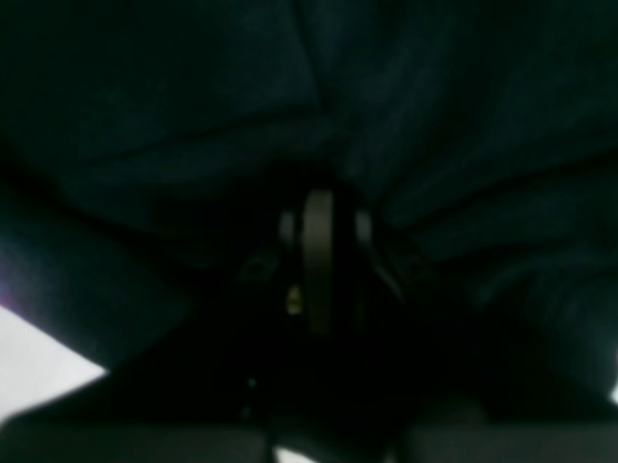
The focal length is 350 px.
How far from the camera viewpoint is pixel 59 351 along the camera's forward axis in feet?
0.559

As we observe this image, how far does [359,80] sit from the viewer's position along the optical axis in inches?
4.26

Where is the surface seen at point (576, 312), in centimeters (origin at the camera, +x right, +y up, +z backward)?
(8.8, -2.7, -10.9)

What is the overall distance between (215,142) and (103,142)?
44mm

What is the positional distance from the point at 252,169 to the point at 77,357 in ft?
0.408

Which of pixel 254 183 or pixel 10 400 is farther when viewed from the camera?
pixel 10 400

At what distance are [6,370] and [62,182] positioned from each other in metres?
0.104

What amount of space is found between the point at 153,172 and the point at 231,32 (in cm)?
5.5

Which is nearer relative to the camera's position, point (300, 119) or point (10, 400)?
point (300, 119)

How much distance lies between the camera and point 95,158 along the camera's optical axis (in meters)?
0.137

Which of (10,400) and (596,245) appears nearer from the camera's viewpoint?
(596,245)

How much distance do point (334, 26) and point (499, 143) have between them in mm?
62

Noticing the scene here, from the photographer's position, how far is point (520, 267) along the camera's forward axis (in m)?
0.111

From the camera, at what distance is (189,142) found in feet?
0.418

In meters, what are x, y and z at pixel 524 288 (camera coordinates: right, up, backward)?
(0.072, -0.019, -0.112)

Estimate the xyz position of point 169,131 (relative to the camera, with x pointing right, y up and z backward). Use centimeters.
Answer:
(-4.9, 3.5, -12.9)

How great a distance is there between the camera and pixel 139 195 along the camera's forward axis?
13.7 cm

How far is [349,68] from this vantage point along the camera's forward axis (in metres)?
0.108

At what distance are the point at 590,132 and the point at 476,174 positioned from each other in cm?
3.5

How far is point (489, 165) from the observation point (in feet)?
0.353

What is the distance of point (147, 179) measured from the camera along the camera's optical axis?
5.26 inches
